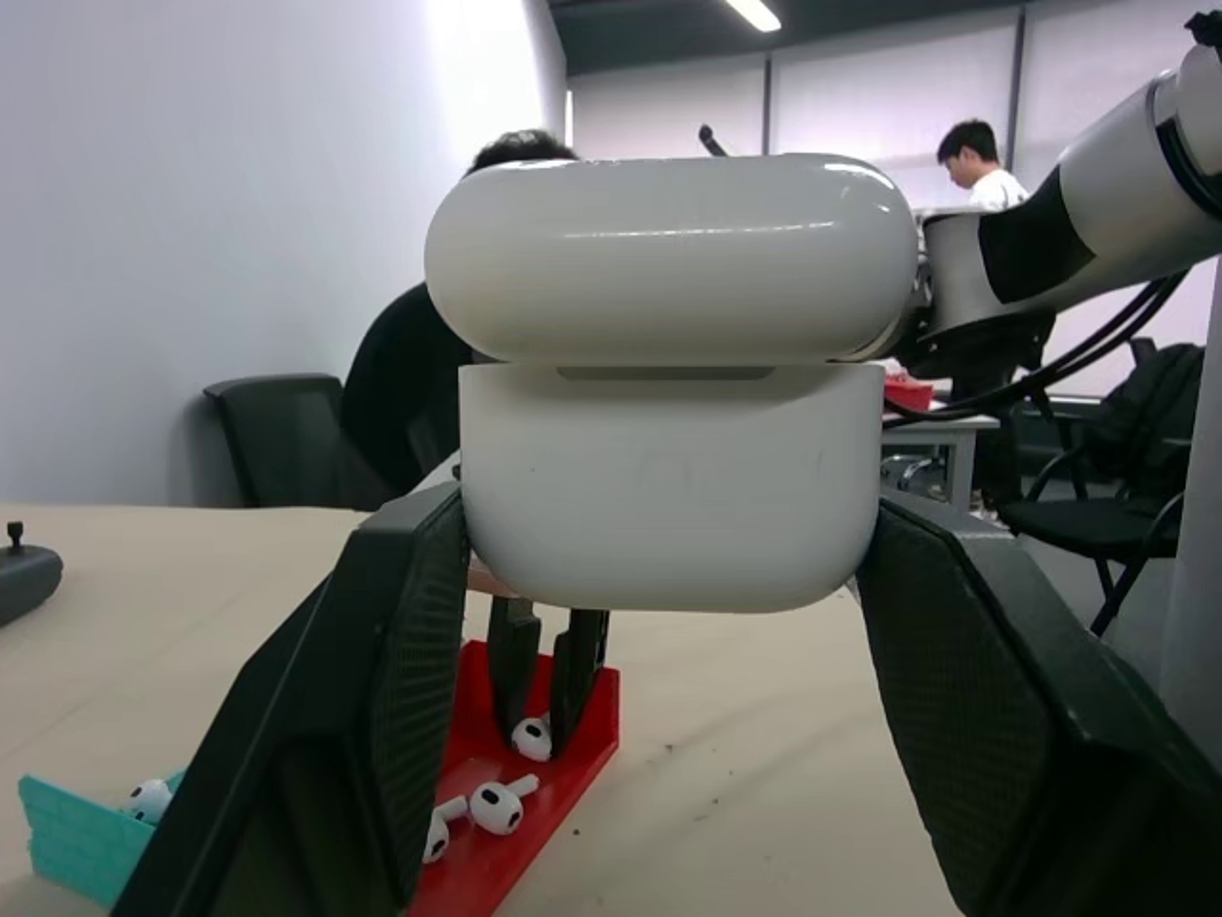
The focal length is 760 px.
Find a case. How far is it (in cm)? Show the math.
Position in the image: (671, 392)
Opposite edges: (463, 489), (879, 489)
Apparent span = 879 − 463 = 416 px
Actual span ≈ 5.0 cm
Depth = focal length × actual span / apparent span = 760 × 5.0 / 416 = 9.1 cm
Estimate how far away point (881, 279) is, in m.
0.074
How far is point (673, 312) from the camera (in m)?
0.075
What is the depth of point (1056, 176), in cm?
31.6
